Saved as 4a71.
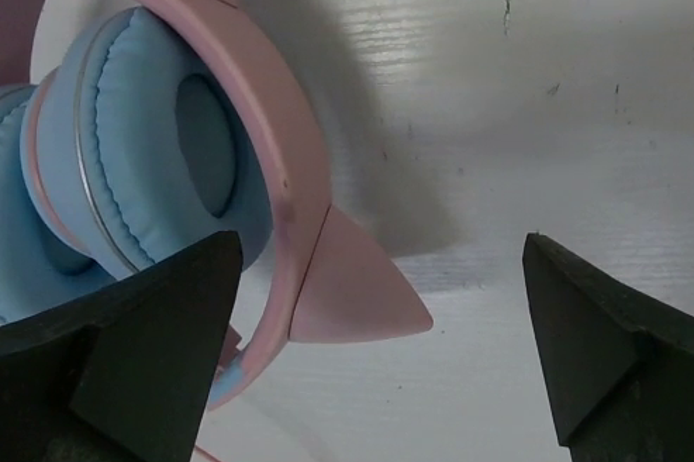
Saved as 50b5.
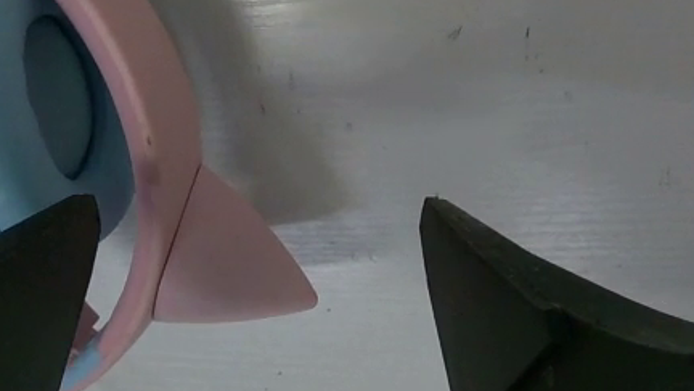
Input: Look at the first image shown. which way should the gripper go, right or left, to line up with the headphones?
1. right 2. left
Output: 2. left
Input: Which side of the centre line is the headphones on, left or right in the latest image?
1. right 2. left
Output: 2. left
